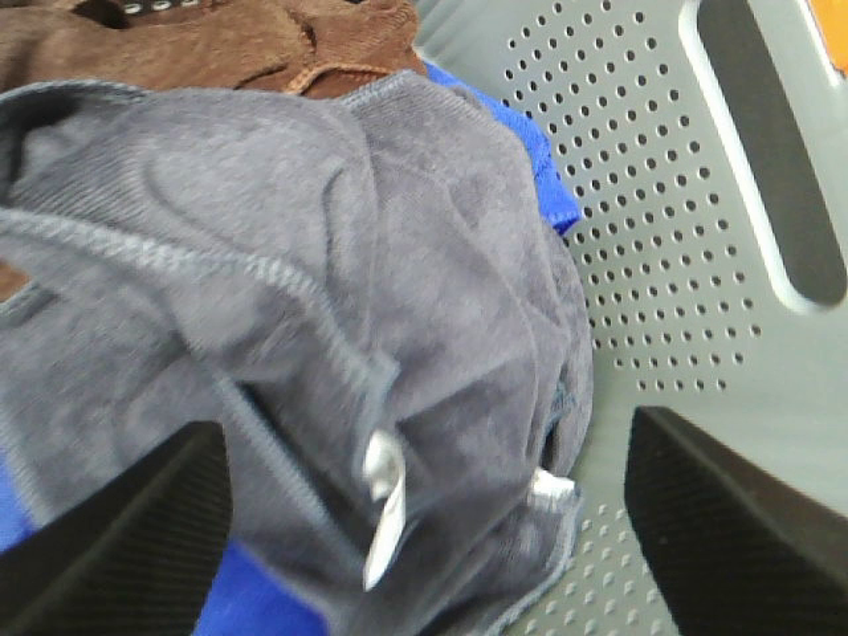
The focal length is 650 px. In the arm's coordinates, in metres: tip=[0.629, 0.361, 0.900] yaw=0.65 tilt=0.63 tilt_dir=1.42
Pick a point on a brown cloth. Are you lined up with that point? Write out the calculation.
Brown cloth: pixel (316, 49)
Where the gripper would land, going straight down: (348, 433)
Gap right in the picture ≈ 0.015 m, ignoring height (the point only appears left of the landing spot because of the viewpoint)
Gap up in the picture ≈ 0.121 m
Picture right, in the arm's axes = (cos(yaw), sin(yaw)) = (cos(0.65), sin(0.65)) = (0.796, 0.605)
Picture up, in the arm's axes = (-sin(yaw), cos(yaw)) = (-0.605, 0.796)
Move = gap right × picture right + gap up × picture up = 0.015 × (0.796, 0.605) + 0.121 × (-0.605, 0.796) = (-0.061, 0.105) m
Goal = tip + move = (0.629, 0.361) + (-0.061, 0.105) = (0.568, 0.466) m
Distance to move = √((-0.061)² + 0.105²) = 0.121 m
Lined up (within 0.02 m)? 0.121 ≥ 0.02, so no
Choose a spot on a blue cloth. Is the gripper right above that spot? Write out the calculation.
Blue cloth: pixel (558, 206)
Where the gripper would land, going straight down: (348, 433)
Gap right in the picture ≈ 0.133 m
Gap up in the picture ≈ 0.080 m
Picture right, in the arm's axes = (cos(yaw), sin(yaw)) = (cos(0.65), sin(0.65)) = (0.796, 0.605)
Picture up, in the arm's axes = (-sin(yaw), cos(yaw)) = (-0.605, 0.796)
Move = gap right × picture right + gap up × picture up = 0.133 × (0.796, 0.605) + 0.080 × (-0.605, 0.796) = (0.057, 0.144) m
Goal = tip + move = (0.629, 0.361) + (0.057, 0.144) = (0.686, 0.505) m
Distance to move = √(0.057² + 0.144²) = 0.155 m
Lined up (within 0.02 m)? 0.155 ≥ 0.02, so no
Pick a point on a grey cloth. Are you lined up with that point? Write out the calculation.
Grey cloth: pixel (305, 274)
Where the gripper would land, going straight down: (348, 433)
Gap right in the picture ≈ -0.002 m
Gap up in the picture ≈ 0.038 m
Picture right, in the arm's axes = (cos(yaw), sin(yaw)) = (cos(0.65), sin(0.65)) = (0.796, 0.605)
Picture up, in the arm's axes = (-sin(yaw), cos(yaw)) = (-0.605, 0.796)
Move = gap right × picture right + gap up × picture up = -0.002 × (0.796, 0.605) + 0.038 × (-0.605, 0.796) = (-0.025, 0.029) m
Goal = tip + move = (0.629, 0.361) + (-0.025, 0.029) = (0.604, 0.390) m
Distance to move = √((-0.025)² + 0.029²) = 0.038 m
Lined up (within 0.02 m)? 0.038 ≥ 0.02, so no
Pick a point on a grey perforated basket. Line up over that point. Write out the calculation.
Grey perforated basket: pixel (705, 245)
Where the gripper would land, going straight down: (348, 433)
Gap right in the picture ≈ 0.158 m
Gap up in the picture ≈ 0.058 m
Picture right, in the arm's axes = (cos(yaw), sin(yaw)) = (cos(0.65), sin(0.65)) = (0.796, 0.605)
Picture up, in the arm's axes = (-sin(yaw), cos(yaw)) = (-0.605, 0.796)
Move = gap right × picture right + gap up × picture up = 0.158 × (0.796, 0.605) + 0.058 × (-0.605, 0.796) = (0.091, 0.142) m
Goal = tip + move = (0.629, 0.361) + (0.091, 0.142) = (0.720, 0.503) m
Distance to move = √(0.091² + 0.142²) = 0.169 m
Already lined up (within 0.02 m)? 0.169 ≥ 0.02, so no
